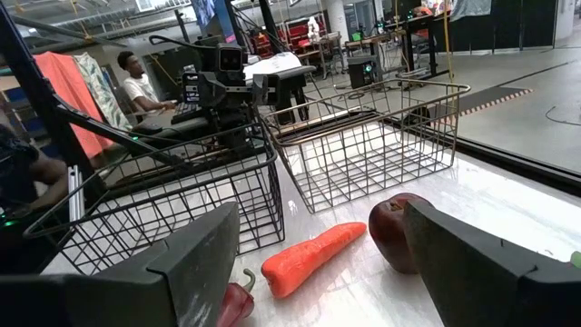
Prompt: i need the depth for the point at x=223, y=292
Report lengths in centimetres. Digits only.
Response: 9.3

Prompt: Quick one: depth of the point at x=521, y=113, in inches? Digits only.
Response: 116.0

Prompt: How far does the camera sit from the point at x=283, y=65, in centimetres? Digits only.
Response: 124.6

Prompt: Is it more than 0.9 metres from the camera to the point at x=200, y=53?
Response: no

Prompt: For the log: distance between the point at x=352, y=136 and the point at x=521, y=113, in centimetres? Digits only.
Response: 311.9

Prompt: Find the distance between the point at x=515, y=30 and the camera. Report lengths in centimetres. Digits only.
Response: 486.0

